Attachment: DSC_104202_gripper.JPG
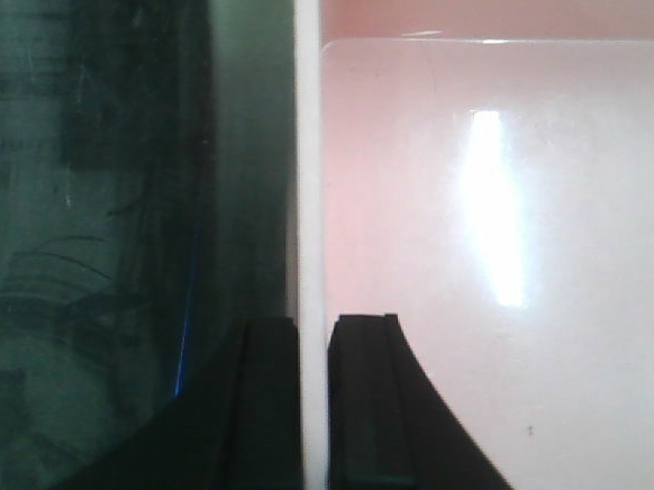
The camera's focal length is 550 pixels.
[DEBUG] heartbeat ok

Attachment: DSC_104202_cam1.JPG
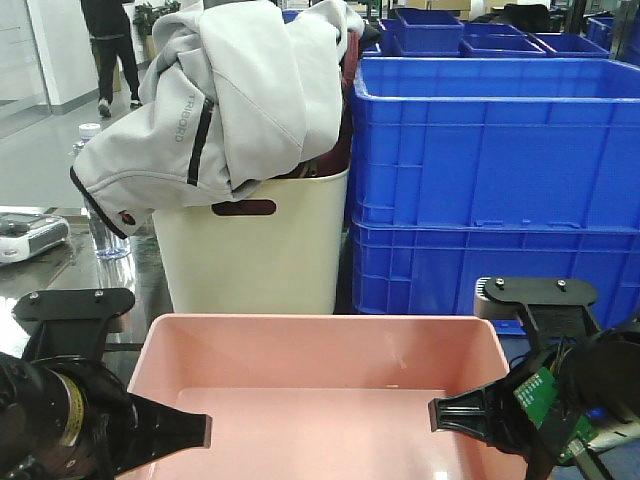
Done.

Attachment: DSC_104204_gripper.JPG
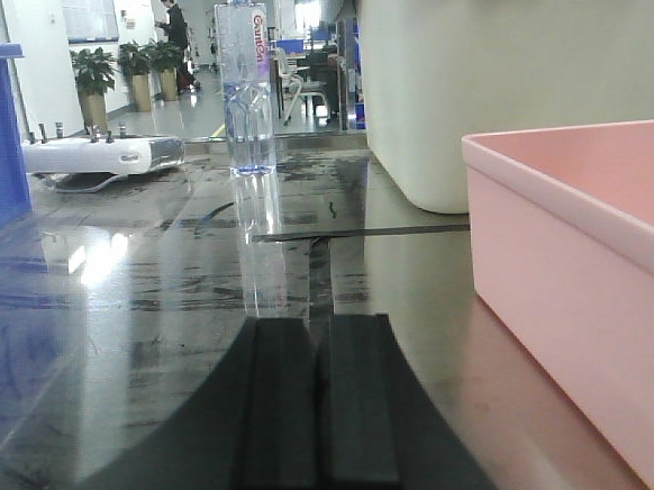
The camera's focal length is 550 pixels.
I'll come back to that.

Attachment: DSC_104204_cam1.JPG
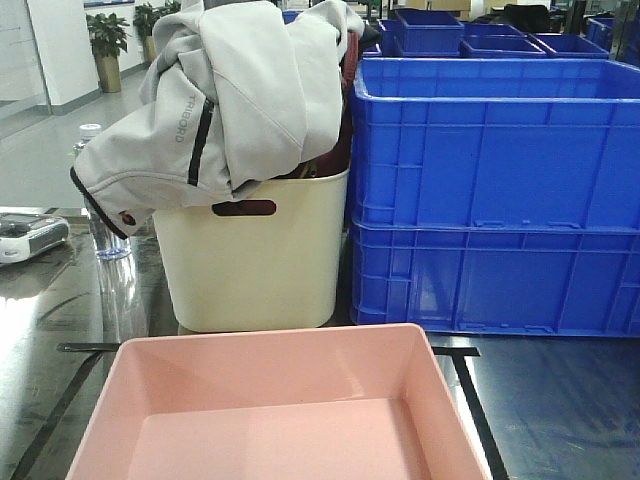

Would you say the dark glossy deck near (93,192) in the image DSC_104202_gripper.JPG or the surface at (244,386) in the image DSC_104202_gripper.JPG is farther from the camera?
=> It would be the dark glossy deck near (93,192) in the image DSC_104202_gripper.JPG.
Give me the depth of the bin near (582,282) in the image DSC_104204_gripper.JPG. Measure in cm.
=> Roughly 23.3cm from the viewpoint.
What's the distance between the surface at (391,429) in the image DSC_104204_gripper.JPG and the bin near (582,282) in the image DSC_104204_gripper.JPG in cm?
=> I'd say 18.2cm.
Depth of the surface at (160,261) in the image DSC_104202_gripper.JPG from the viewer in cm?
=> That's 22.8cm.
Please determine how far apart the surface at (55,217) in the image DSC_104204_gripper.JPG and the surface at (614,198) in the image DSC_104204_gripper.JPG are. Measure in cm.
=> It comes to 48.7cm.
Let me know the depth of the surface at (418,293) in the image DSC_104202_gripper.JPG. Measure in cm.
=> That's 19.8cm.
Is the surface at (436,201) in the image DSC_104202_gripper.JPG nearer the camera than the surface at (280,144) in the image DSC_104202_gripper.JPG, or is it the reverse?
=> That would be the surface at (436,201) in the image DSC_104202_gripper.JPG.
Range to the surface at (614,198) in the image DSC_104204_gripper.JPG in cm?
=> 36.1cm, roughly.
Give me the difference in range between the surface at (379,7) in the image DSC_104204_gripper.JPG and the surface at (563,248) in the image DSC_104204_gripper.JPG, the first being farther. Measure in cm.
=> The surface at (379,7) in the image DSC_104204_gripper.JPG is 29.5cm farther back.
